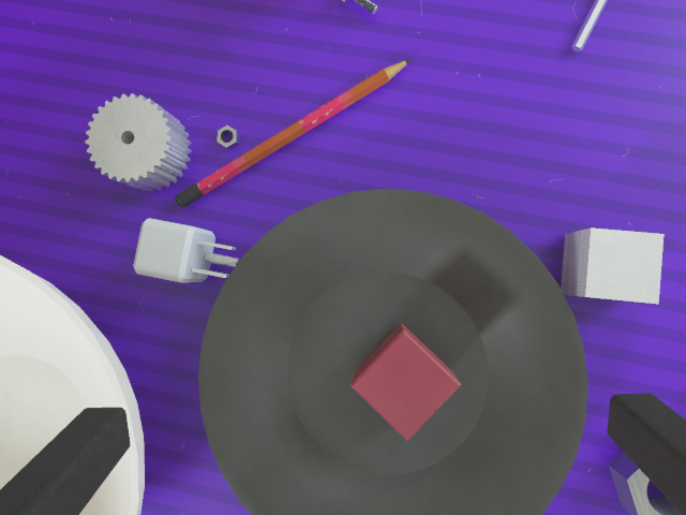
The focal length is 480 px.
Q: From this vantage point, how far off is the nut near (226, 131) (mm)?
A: The camera is 235 mm from the nut near (226, 131).
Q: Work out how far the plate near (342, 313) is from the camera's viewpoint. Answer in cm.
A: That's 22.5 cm.
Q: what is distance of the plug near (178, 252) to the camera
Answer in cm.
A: Depth: 20.5 cm.
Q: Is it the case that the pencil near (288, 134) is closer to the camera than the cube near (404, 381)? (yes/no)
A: no
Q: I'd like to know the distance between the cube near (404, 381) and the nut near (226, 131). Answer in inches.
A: About 5.7 in, straight-line.
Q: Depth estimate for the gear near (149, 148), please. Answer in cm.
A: 21.7 cm, roughly.
